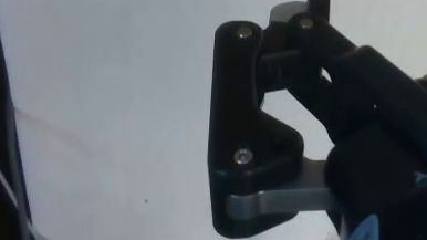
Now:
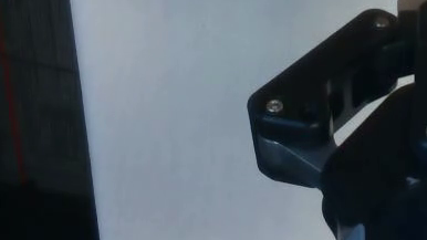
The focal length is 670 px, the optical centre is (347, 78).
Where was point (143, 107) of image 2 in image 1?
out of view
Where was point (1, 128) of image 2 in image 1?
out of view
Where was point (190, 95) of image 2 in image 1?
out of view
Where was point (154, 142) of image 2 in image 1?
out of view
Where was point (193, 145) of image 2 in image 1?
out of view
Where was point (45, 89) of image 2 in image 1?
out of view
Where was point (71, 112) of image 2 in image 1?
out of view
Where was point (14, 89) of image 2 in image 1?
out of view
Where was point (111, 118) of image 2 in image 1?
out of view
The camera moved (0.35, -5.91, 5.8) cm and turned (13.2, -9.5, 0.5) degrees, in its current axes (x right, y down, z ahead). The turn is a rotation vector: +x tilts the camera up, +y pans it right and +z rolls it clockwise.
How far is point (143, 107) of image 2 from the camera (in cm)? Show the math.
Match in image 1: out of view, so can't triangulate
Depth ≈ 47.8 cm
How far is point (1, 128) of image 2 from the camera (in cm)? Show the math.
Match in image 1: out of view, so can't triangulate
Depth ≈ 151.0 cm
